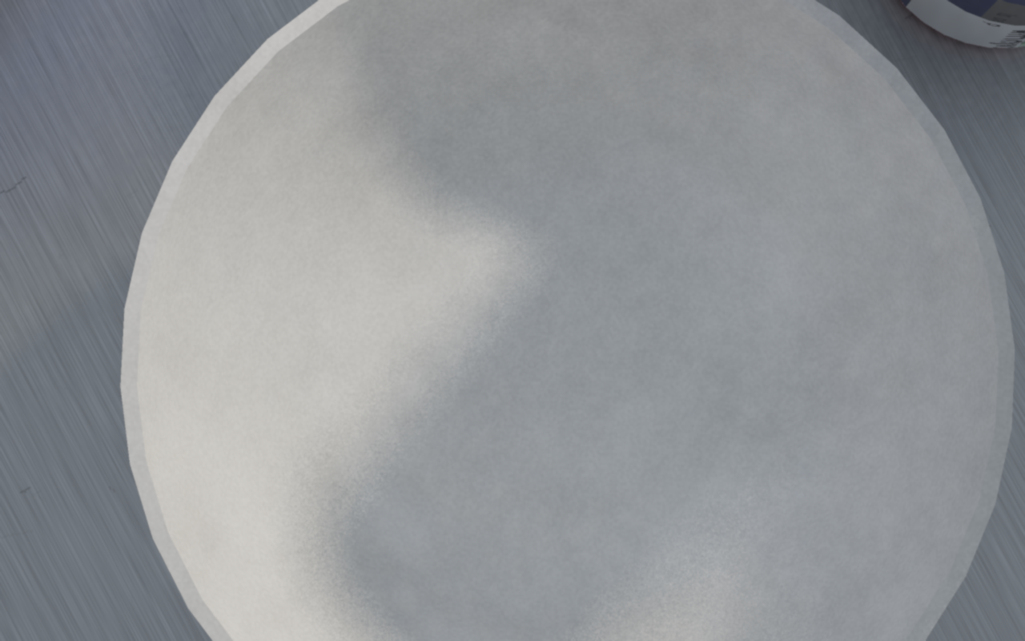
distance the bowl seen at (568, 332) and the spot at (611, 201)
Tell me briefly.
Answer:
Around 27 mm.
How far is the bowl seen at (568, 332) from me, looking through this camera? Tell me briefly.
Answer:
Depth: 640 mm.
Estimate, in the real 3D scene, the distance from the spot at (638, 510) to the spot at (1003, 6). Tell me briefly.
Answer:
About 124 mm.
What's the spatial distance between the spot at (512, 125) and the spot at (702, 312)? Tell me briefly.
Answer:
53 mm
